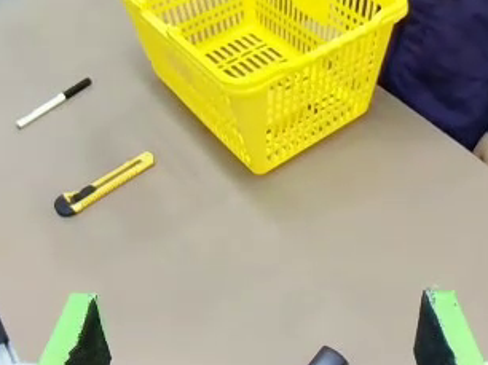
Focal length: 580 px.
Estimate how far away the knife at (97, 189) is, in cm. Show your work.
Actual size ~ 14.4 cm
Edges: (56, 211), (154, 160)
Size in pixels = sqrt((154 - 56)**2 + (211 - 160)**2) = 110 px
Distance from the camera = focal length * actual size / size in pixels = 580 * 14.4 / 110 = 75.9 cm
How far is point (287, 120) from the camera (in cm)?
65.9
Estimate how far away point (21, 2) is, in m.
1.106
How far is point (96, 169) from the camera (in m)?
0.759
